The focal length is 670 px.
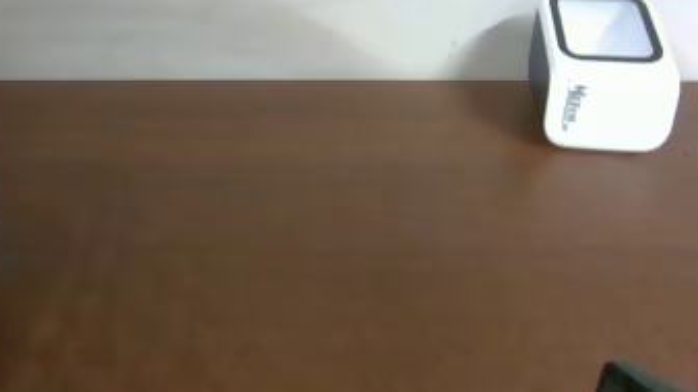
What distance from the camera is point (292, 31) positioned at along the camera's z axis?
609 mm

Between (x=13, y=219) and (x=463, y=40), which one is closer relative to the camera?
(x=13, y=219)

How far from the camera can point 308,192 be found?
18.29 inches

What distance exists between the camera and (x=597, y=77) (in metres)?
0.506

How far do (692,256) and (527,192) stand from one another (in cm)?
10.4

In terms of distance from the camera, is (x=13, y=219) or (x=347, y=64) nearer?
(x=13, y=219)

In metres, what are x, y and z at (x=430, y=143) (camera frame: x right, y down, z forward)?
(0.061, -0.041, 0.531)

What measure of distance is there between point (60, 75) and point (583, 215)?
0.476 m

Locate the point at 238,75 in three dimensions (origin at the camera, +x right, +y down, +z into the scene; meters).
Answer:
(-0.106, -0.115, 0.628)

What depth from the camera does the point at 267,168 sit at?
1.605 feet

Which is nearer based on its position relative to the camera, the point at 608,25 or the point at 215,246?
the point at 215,246

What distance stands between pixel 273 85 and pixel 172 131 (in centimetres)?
12.2

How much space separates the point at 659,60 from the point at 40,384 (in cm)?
46.6

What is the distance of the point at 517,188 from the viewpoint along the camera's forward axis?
48.0 cm

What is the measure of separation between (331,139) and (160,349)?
0.808 feet

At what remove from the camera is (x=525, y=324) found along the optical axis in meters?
0.366

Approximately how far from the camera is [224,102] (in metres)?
0.584

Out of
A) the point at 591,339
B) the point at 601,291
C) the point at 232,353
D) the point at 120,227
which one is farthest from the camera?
the point at 120,227

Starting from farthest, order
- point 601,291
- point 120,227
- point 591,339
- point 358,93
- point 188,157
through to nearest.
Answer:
point 358,93 > point 188,157 > point 120,227 > point 601,291 > point 591,339

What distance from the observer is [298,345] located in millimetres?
343

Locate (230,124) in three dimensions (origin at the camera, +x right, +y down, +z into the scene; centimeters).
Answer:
(-9.9, -5.9, 54.5)

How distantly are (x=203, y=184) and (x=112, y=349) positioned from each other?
0.161 metres

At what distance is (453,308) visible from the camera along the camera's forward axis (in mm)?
373
